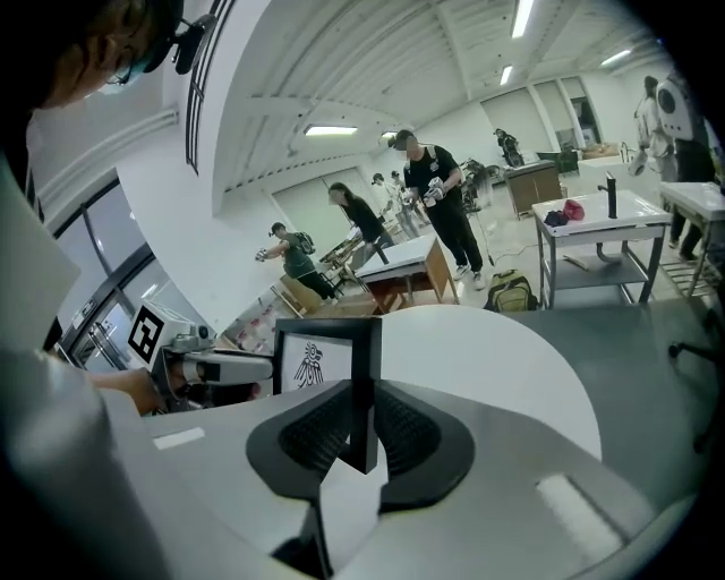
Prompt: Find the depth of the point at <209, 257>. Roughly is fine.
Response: 2.29 m

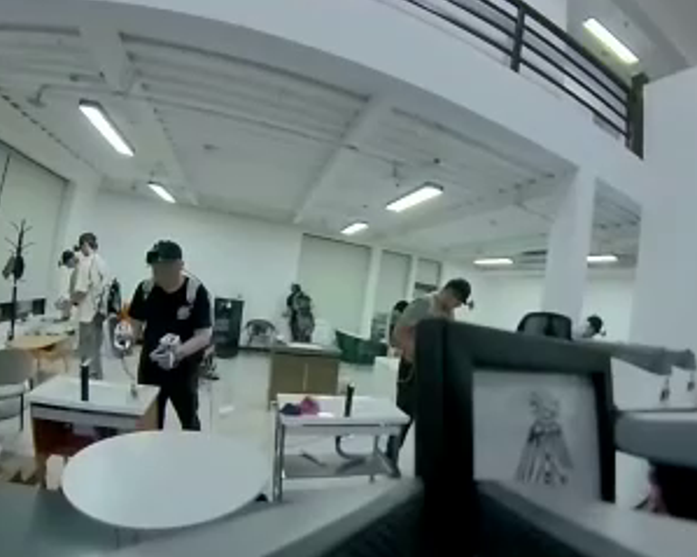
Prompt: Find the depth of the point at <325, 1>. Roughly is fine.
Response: 1.76 m

